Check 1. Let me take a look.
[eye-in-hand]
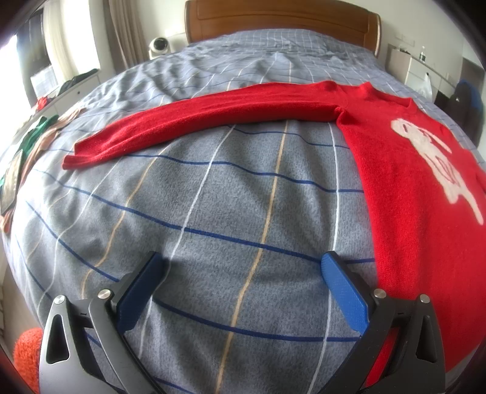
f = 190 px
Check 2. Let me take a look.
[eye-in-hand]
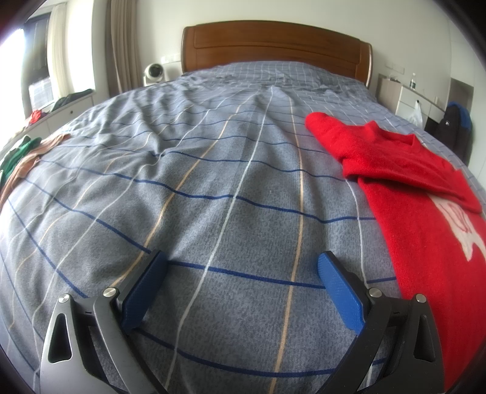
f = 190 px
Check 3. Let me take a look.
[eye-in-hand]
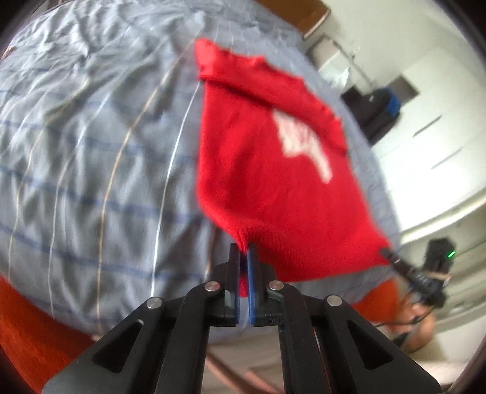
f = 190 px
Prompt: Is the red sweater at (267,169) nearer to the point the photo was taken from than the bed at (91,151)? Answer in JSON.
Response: {"estimate": false}

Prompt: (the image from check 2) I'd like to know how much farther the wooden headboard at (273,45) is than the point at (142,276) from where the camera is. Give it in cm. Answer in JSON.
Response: {"estimate_cm": 110.6}

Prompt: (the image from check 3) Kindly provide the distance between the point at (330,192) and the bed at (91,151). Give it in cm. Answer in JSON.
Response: {"estimate_cm": 30.3}

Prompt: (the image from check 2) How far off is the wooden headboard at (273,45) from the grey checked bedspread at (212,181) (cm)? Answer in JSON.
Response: {"estimate_cm": 169.9}

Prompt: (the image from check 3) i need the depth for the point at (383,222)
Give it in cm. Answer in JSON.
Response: {"estimate_cm": 39.7}

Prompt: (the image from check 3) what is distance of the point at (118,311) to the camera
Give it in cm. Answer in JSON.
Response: {"estimate_cm": 10.7}

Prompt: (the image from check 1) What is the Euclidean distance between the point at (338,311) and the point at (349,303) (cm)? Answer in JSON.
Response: {"estimate_cm": 1.3}

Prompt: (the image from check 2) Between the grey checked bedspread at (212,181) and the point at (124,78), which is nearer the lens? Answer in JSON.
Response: {"estimate": "grey checked bedspread at (212,181)"}

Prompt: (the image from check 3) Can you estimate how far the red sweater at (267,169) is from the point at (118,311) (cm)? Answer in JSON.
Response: {"estimate_cm": 20.7}

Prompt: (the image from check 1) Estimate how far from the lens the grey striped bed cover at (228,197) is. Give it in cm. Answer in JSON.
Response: {"estimate_cm": 11.3}

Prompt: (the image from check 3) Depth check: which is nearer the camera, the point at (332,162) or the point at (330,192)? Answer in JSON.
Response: {"estimate": "point at (330,192)"}

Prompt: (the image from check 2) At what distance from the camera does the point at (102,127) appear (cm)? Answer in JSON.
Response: {"estimate_cm": 26.9}

